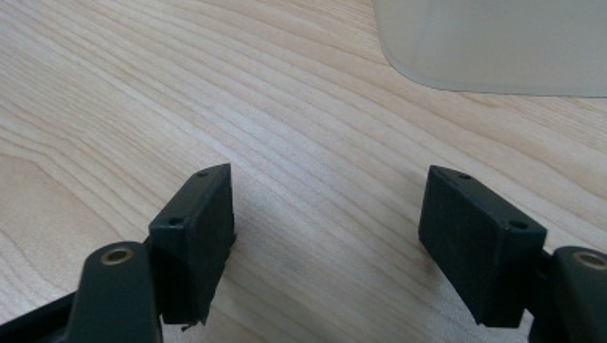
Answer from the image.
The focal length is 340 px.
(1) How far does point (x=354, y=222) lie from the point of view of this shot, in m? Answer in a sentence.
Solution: Point (x=354, y=222) is at a depth of 0.109m.
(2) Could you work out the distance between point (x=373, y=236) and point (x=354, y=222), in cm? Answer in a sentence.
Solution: The segment joining point (x=373, y=236) and point (x=354, y=222) has a length of 0.7cm.
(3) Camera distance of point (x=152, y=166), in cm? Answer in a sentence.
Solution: Relative to the camera, point (x=152, y=166) sits at a depth of 11.8cm.
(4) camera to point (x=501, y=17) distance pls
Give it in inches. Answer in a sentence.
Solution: The distance between the lens and point (x=501, y=17) is 5.5in.
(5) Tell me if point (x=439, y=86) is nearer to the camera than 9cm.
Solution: Nope.
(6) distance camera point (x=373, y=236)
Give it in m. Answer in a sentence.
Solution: The distance between the lens and point (x=373, y=236) is 0.107m.
